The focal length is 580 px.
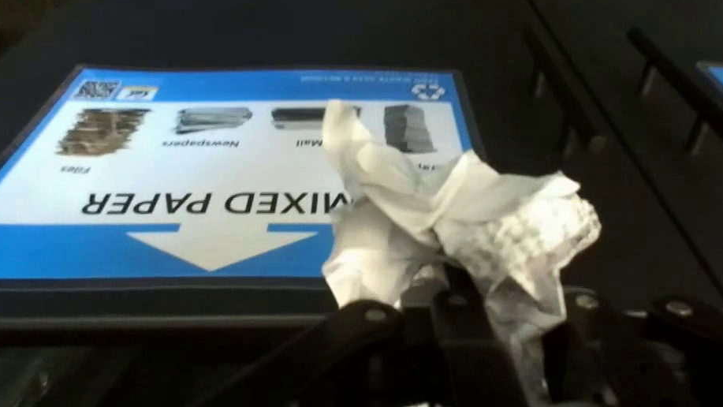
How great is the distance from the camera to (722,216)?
1.002 feet

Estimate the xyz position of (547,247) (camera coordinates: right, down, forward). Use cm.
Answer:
(4.4, 1.0, 13.5)

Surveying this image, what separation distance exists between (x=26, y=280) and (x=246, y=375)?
0.22 m

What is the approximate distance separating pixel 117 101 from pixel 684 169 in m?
0.37

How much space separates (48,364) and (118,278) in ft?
0.50

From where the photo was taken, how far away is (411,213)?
148mm

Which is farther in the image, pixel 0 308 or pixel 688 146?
pixel 688 146

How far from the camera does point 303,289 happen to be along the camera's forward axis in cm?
26.6

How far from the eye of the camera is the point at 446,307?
125 mm

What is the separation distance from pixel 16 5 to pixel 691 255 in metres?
0.91

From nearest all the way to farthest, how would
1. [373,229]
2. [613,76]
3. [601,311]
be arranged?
[601,311]
[373,229]
[613,76]

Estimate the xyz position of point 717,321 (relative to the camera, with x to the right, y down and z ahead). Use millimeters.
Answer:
(73, 24, 118)

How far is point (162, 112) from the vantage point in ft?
1.27

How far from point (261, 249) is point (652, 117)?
0.903ft

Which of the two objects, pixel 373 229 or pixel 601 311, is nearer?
pixel 601 311

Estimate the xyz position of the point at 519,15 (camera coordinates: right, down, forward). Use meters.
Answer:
(0.145, -0.173, 0.525)

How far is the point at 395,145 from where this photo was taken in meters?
0.36

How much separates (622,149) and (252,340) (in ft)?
0.81

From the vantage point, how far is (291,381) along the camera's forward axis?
100 mm

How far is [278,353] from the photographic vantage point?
10.8cm

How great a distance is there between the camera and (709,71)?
1.436 feet

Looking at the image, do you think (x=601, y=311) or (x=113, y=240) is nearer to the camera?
(x=601, y=311)

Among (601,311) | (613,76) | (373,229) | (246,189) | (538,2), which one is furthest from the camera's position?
(538,2)
